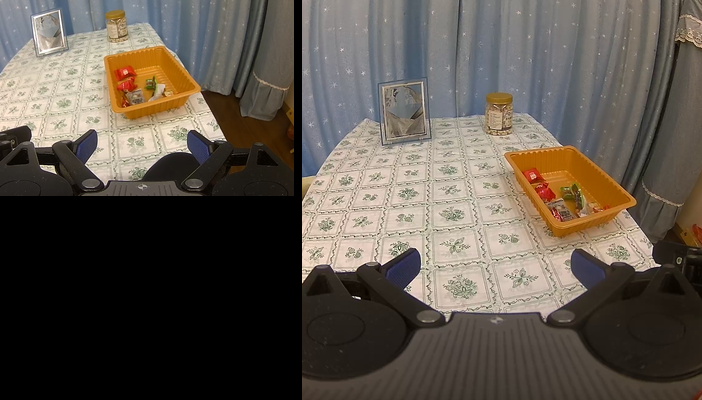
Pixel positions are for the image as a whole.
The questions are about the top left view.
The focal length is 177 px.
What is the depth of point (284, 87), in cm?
105.5
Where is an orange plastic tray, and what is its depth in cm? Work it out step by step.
Location: (180, 71)
Endpoints: (108, 90), (188, 73)
Size in pixels = √((188 - 108)² + (90 - 73)²) = 82 px
Physical size ≈ 21.7 cm
Distance = focal length × physical size / size in pixels = 177 × 21.7 / 82 = 46.8 cm
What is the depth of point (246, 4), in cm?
101.0
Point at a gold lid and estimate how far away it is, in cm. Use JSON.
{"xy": [115, 14], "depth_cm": 74.5}
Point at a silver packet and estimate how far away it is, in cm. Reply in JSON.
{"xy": [134, 97], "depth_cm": 47.1}
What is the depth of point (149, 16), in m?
1.037
